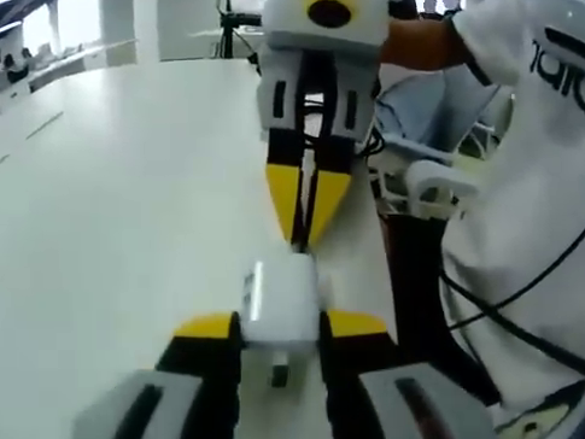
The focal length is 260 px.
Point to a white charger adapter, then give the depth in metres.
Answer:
(281, 302), 0.103 metres

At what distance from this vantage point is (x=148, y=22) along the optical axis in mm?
2817

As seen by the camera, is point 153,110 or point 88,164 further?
point 153,110

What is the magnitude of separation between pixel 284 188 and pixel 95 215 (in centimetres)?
16.4

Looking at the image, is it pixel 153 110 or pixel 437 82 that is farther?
pixel 437 82

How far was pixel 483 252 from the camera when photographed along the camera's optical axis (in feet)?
0.79

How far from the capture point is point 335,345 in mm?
83

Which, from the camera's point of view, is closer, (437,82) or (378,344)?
(378,344)

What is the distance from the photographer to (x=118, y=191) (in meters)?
0.19

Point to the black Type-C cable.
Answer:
(280, 372)

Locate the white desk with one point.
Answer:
(101, 220)

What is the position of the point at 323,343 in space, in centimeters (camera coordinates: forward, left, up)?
(9.5, -1.3, -5.1)

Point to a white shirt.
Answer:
(560, 183)

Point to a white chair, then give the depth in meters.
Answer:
[428,177], 0.440 meters

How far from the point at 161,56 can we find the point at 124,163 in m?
5.28

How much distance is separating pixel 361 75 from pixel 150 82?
51.7 centimetres

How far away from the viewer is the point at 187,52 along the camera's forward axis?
3.75 m

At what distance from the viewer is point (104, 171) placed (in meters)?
0.21

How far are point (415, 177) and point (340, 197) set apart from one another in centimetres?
38.3

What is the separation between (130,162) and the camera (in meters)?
0.23

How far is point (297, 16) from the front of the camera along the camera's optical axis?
0.345 ft

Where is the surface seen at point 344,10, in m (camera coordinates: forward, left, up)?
(0.101, -0.031, 0.112)
